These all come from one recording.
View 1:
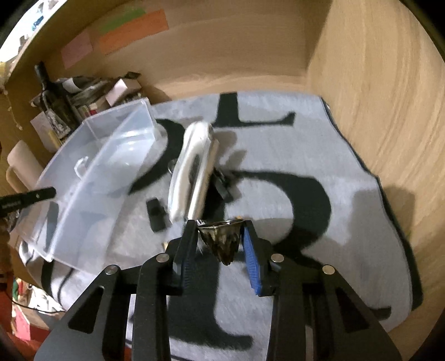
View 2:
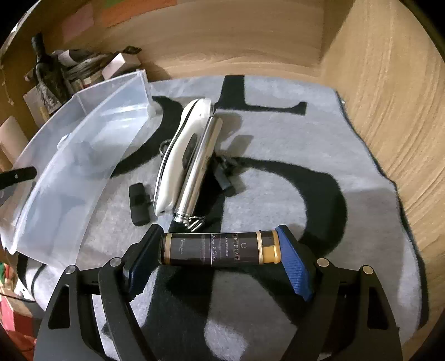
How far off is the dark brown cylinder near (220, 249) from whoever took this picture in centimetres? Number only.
10.1
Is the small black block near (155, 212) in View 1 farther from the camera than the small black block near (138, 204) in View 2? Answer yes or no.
yes
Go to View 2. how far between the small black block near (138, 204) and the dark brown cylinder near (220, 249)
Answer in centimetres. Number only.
8.6
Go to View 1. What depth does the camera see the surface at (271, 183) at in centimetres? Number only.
18.7
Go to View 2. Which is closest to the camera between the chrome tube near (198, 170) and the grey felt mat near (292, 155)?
chrome tube
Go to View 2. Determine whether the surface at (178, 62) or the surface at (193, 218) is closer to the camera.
surface at (193, 218)
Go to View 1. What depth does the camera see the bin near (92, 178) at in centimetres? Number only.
14.1
